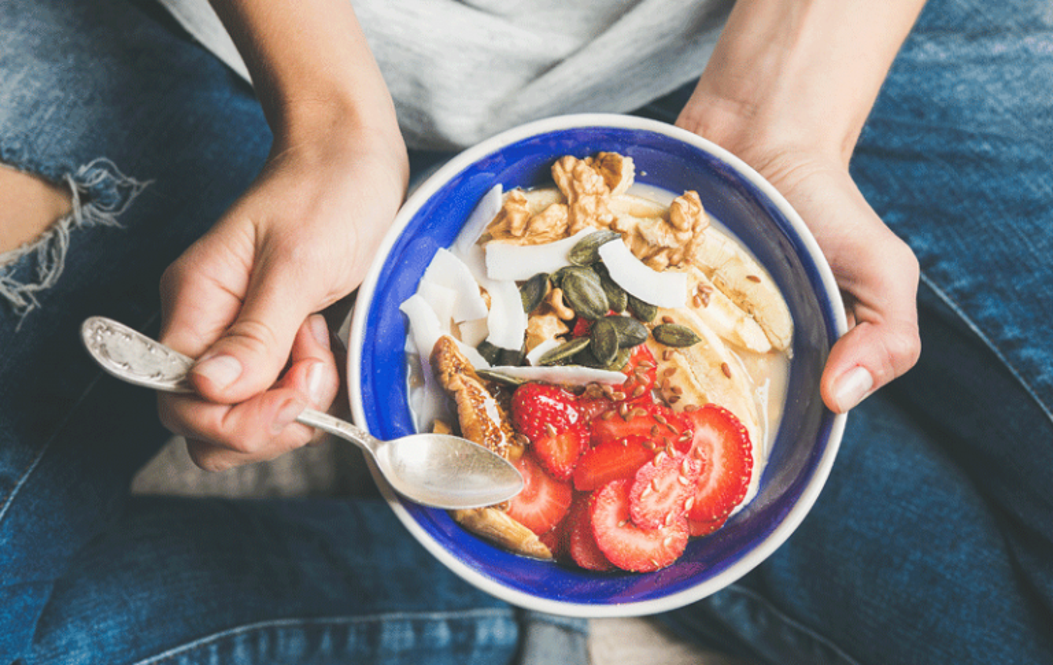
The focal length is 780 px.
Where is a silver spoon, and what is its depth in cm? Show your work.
Pixel: (394, 457)
Endpoints: (81, 337), (513, 494)
Span in the image = sqrt((513 - 81)^2 + (494 - 337)^2) = 460 px
Actual span: about 14.5 cm
Distance from the camera = focal length * actual span / span in the image = 780 * 14.5 / 460 = 24.6 cm
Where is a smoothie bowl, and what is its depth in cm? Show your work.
Pixel: (603, 362)
Endpoints: (492, 140), (719, 588)
Span in the image = sqrt((719 - 492)^2 + (588 - 140)^2) = 502 px
Actual span: about 16.7 cm
Distance from the camera = focal length * actual span / span in the image = 780 * 16.7 / 502 = 25.9 cm
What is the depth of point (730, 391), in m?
0.266
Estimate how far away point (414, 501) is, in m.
0.241
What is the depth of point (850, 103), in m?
0.300
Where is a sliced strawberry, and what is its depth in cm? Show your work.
Pixel: (719, 462)
Endpoints: (719, 406), (719, 518)
Span in the image = 518 - 406 = 112 px
Actual span: about 3.6 cm
Distance from the camera = focal length * actual span / span in the image = 780 * 3.6 / 112 = 25.1 cm
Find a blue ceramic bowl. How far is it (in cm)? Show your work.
Pixel: (727, 206)
Endpoints: (480, 144), (743, 572)
Span in the image = sqrt((743 - 480)^2 + (572 - 144)^2) = 502 px
Actual span: about 16.1 cm
Distance from the camera = focal length * actual span / span in the image = 780 * 16.1 / 502 = 25.0 cm
